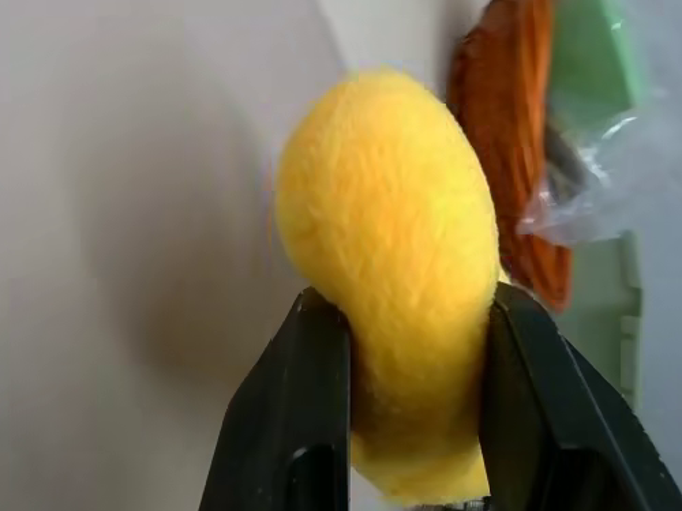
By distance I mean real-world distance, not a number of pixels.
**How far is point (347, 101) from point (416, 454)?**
5.4 centimetres.

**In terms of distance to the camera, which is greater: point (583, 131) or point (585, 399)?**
Point (583, 131).

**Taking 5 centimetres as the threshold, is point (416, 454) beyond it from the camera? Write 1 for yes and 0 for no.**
1

